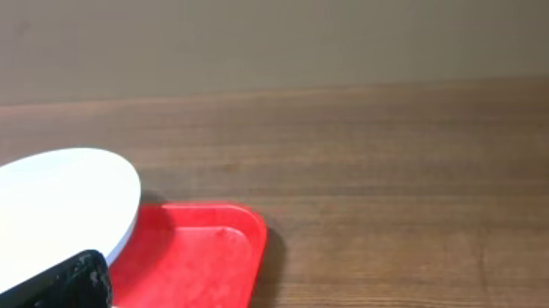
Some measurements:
From the wrist camera, does the red tray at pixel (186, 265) show up left or right of the gripper?
left
How far to go forward till I'm level with the red tray? Give it in centimetres. No need to be exact.
20
